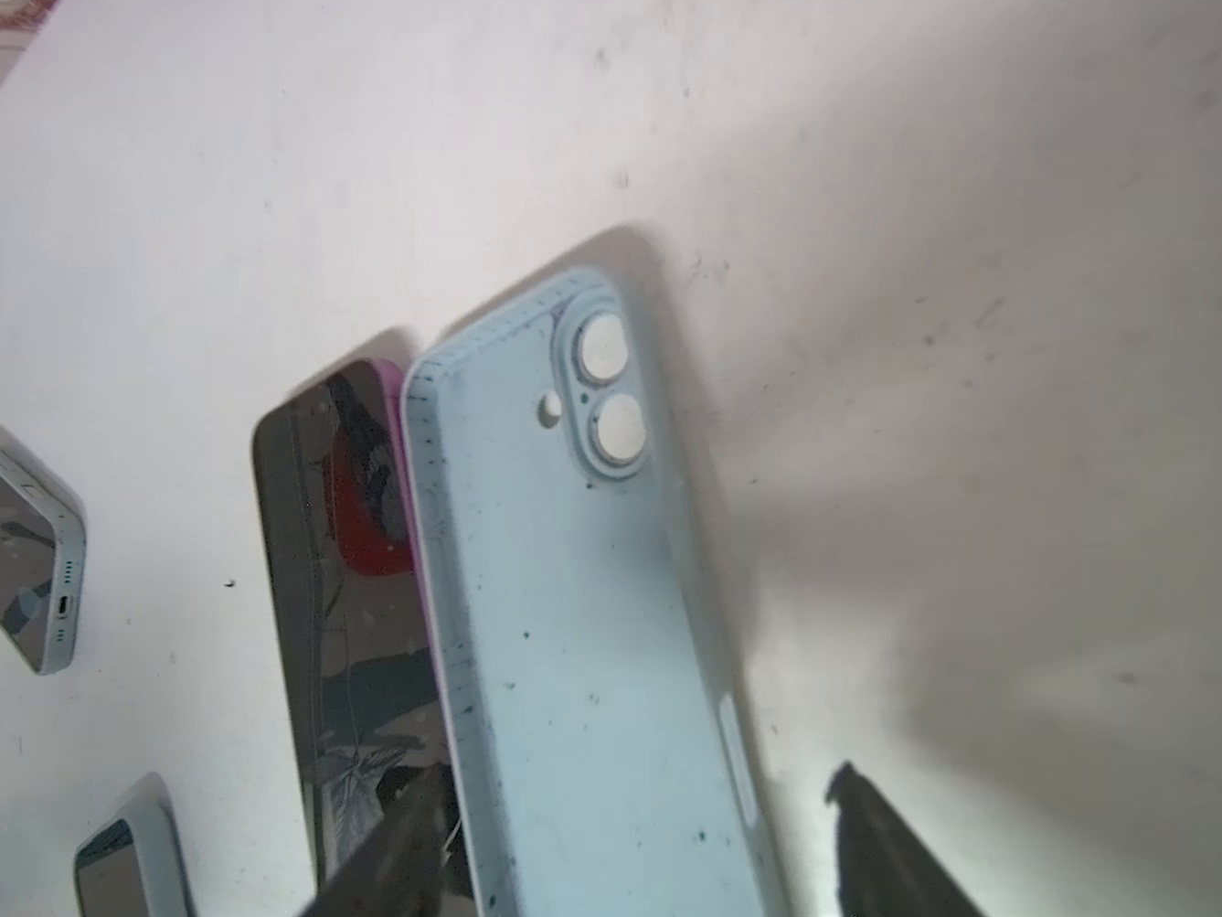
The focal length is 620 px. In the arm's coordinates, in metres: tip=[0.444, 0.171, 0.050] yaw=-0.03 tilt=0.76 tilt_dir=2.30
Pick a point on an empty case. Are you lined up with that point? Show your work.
Empty case: pixel (583, 619)
Going straight down, the gripper lands at: (728, 743)
Error right in the image: about -0.036 m
Error up in the image: about 0.019 m
Image right, in the arm's axes = (cos(yaw), sin(yaw)) = (cos(-0.03), sin(-0.03)) = (1.000, -0.030)
Image up, in the arm's axes = (-sin(yaw), cos(yaw)) = (0.030, 1.000)
Move = error right * image right + error up * image up = -0.036 * (1.000, -0.030) + 0.019 * (0.030, 1.000) = (-0.035, 0.020) m
Goal = tip + move = (0.444, 0.171) + (-0.035, 0.020) = (0.409, 0.191) m
Length of the move = sqrt((-0.035)^2 + 0.020^2) = 0.040 m
Lined up (within 0.02 m)? 0.040 >= 0.02, so no
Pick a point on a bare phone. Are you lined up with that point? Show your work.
Bare phone: pixel (345, 581)
Going straight down, the gripper lands at: (728, 743)
Error right in the image: about -0.115 m
Error up in the image: about 0.022 m
Image right, in the arm's axes = (cos(yaw), sin(yaw)) = (cos(-0.03), sin(-0.03)) = (1.000, -0.030)
Image up, in the arm's axes = (-sin(yaw), cos(yaw)) = (0.030, 1.000)
Move = error right * image right + error up * image up = -0.115 * (1.000, -0.030) + 0.022 * (0.030, 1.000) = (-0.114, 0.025) m
Goal = tip + move = (0.444, 0.171) + (-0.114, 0.025) = (0.330, 0.196) m
Length of the move = sqrt((-0.114)^2 + 0.025^2) = 0.117 m
Lined up (within 0.02 m)? 0.117 >= 0.02, so no
